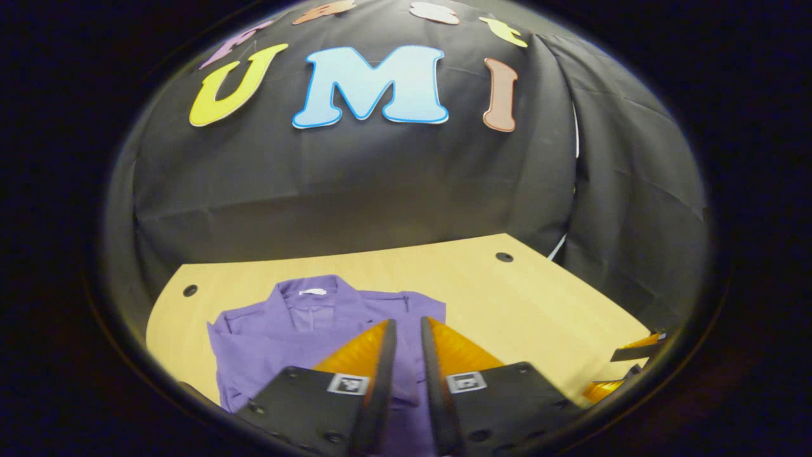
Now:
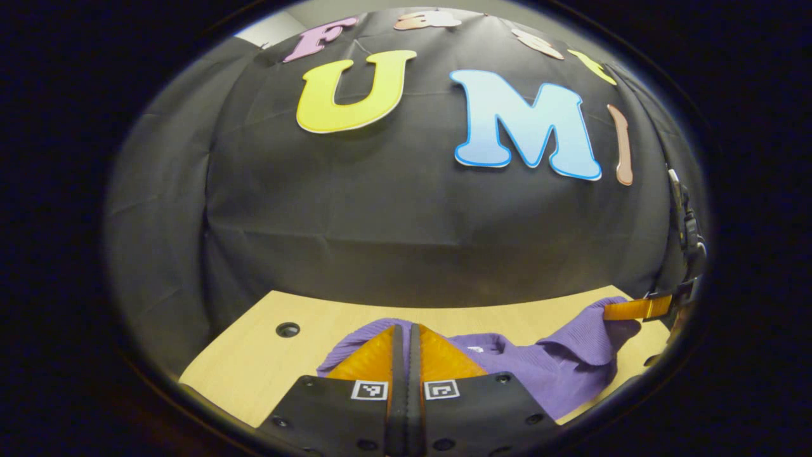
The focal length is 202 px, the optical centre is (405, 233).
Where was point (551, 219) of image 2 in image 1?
[389, 163]
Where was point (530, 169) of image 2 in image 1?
[360, 121]
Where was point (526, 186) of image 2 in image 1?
[358, 137]
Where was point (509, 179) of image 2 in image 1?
[342, 134]
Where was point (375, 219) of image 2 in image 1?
[237, 185]
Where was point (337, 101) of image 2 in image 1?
[217, 98]
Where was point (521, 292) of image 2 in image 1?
[374, 237]
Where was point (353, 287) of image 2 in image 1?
[234, 247]
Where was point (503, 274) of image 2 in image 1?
[347, 220]
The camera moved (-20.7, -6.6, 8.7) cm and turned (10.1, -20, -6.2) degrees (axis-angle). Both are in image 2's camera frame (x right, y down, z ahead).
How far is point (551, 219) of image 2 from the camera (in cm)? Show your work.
Match in image 1: (389, 163)
Lens distortion: too large to triangulate
Depth by eye ≈ 39.8 cm
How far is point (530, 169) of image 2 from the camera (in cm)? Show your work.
Match in image 1: (360, 121)
Lens distortion: too large to triangulate
Depth by eye ≈ 37.4 cm
